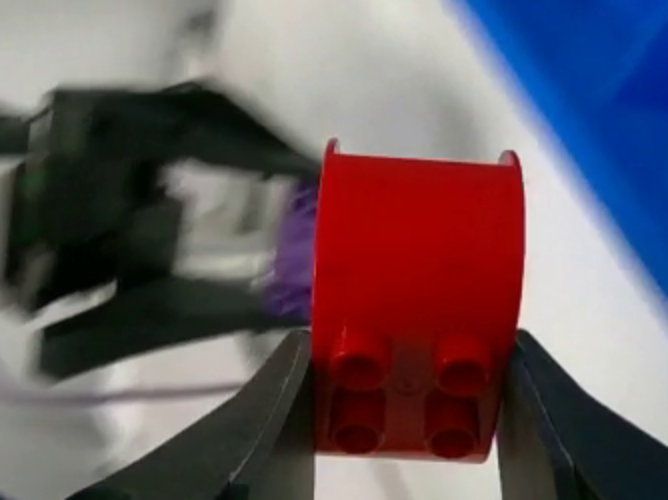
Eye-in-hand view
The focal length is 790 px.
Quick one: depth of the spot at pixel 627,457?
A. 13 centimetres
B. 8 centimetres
B.
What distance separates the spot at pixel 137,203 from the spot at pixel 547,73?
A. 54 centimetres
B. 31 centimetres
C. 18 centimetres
C.
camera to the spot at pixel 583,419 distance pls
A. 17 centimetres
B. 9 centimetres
B.
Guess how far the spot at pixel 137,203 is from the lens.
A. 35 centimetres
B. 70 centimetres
A.
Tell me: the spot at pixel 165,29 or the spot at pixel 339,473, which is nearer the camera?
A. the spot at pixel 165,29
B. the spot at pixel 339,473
B.
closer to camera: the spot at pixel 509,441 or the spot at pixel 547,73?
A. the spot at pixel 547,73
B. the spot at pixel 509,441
B.
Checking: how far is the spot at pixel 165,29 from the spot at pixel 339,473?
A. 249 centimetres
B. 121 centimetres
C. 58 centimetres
C.
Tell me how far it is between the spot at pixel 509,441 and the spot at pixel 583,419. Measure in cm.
3 centimetres
